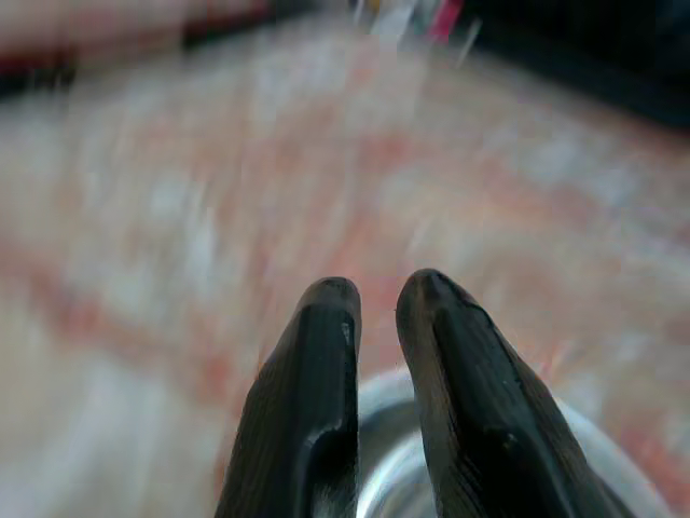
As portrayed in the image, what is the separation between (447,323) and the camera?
0.07 m

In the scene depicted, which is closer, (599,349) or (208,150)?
(599,349)

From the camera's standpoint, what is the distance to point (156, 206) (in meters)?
0.30

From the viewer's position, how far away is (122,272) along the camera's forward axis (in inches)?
10.03

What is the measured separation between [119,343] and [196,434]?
65 mm

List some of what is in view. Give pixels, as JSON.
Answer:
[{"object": "bowl", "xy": [608, 459]}]

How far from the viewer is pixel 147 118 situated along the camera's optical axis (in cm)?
37.5

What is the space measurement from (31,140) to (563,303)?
0.41 metres

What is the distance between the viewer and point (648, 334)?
1.045ft

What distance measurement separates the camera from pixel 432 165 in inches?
16.65

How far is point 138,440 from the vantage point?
0.19 meters

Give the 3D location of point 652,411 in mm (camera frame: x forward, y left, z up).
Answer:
(267, -189, -95)

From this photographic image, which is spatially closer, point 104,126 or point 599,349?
point 599,349

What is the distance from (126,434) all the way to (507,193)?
366mm

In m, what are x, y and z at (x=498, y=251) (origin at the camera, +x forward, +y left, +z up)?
(0.348, -0.120, 0.005)

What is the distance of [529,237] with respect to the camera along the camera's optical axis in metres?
0.37

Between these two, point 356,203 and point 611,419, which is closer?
point 611,419

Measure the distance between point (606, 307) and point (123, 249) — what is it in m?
0.34
